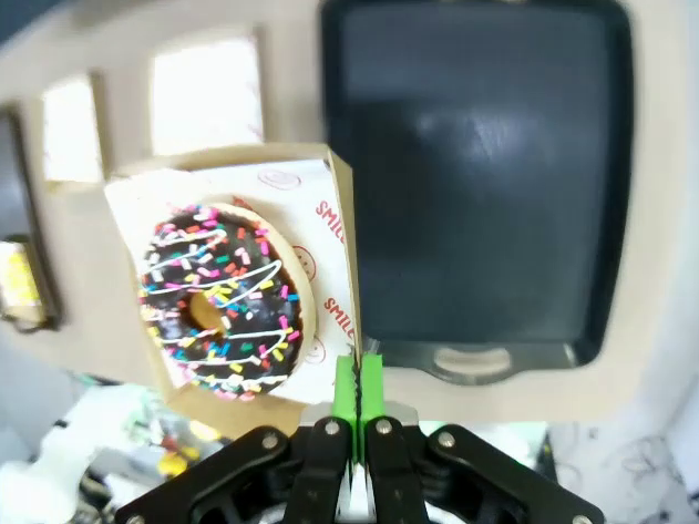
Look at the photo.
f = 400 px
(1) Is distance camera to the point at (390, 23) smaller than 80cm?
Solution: yes
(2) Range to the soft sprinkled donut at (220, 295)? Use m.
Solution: 0.149m
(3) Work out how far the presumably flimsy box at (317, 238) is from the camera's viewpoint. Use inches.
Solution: 5.8in
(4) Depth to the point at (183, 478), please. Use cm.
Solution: 7.9cm
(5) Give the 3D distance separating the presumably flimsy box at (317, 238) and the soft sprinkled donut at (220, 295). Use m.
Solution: 0.043m
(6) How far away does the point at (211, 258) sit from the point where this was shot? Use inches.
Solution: 5.8in
